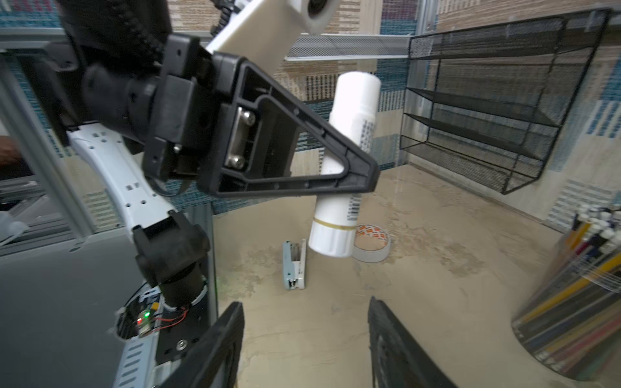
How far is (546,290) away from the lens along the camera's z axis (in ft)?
0.88

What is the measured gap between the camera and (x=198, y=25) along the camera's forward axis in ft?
1.61

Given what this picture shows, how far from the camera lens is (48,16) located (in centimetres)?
40.3

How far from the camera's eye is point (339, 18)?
603mm

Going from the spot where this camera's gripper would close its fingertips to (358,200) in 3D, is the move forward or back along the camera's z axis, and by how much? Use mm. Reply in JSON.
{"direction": "forward", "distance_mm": 22}

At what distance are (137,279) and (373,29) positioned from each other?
0.84 m

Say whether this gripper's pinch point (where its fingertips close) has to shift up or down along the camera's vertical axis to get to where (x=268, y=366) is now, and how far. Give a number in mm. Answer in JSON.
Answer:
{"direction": "down", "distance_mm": 168}

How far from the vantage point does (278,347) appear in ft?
1.02

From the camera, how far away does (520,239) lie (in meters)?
0.47

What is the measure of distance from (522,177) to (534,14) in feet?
1.09

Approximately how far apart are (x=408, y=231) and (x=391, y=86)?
49.2cm

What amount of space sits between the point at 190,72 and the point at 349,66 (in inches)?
26.38

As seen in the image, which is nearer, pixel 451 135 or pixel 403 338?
pixel 403 338

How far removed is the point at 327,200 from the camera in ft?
0.38

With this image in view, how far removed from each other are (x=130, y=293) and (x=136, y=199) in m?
0.20

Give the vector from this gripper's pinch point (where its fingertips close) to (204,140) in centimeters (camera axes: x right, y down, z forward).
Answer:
(-5.0, -7.4, 1.5)

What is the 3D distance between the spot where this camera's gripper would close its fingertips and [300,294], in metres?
0.31

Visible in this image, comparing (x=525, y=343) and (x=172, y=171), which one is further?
(x=525, y=343)

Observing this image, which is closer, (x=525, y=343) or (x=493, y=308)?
(x=525, y=343)

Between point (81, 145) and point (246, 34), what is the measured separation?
0.31 meters

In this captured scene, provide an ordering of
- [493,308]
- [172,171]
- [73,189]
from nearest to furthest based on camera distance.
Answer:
[172,171] → [493,308] → [73,189]

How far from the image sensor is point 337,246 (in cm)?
11.5

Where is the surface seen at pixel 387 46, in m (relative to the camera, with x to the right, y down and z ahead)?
(0.231, -0.388, 0.627)

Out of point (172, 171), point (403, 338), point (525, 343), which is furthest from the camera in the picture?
point (525, 343)

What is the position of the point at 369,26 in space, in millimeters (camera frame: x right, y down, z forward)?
(182, -453, 642)

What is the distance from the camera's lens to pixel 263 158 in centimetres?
12.2

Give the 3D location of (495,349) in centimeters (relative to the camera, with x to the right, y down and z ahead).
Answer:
(25.3, 19.9, 29.4)
